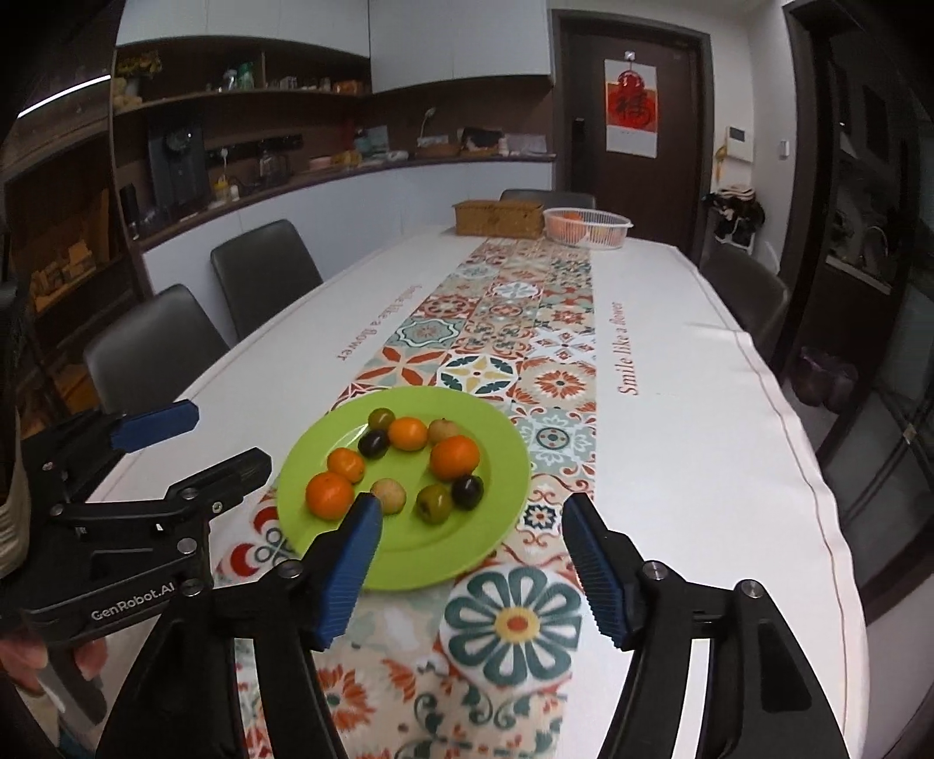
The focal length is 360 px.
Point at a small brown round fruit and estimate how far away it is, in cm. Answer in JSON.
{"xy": [390, 494], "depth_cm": 26.7}
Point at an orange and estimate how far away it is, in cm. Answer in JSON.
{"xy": [455, 457], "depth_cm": 28.2}
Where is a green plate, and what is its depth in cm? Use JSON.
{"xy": [416, 554], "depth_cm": 23.9}
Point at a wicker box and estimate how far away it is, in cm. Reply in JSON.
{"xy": [478, 217], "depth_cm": 96.4}
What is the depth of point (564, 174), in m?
1.78
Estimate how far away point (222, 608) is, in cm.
6.1
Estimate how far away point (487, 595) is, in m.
0.22
